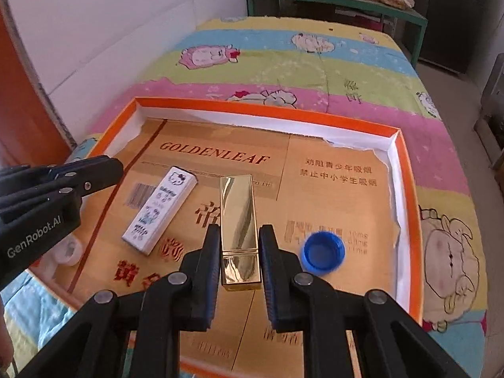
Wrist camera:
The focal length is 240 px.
> Please tell me whether the shallow orange-rimmed cardboard tray or the striped cartoon-print cloth is farther from the camera.
the striped cartoon-print cloth
> Do you know how wide the shiny gold rectangular metal case is?
1.7 cm
> Guess how far the blue plastic bottle cap is from the lens.
16.0 cm
> What's the as-the-crow-flies distance from the striped cartoon-print cloth located at (284, 66) to the shallow orange-rimmed cardboard tray located at (408, 192)?
27.1 cm
